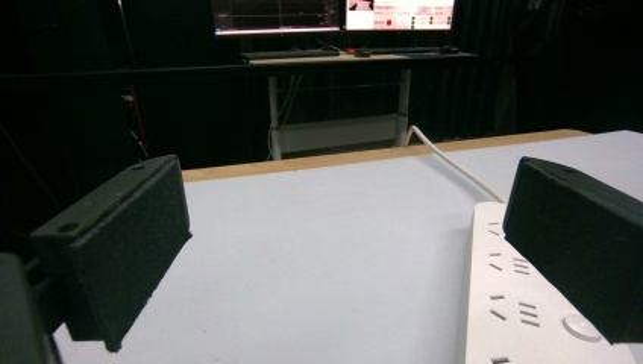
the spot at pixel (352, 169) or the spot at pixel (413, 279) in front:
the spot at pixel (413, 279)
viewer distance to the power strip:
0.173 m
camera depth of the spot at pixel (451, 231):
0.299 m
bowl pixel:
not visible
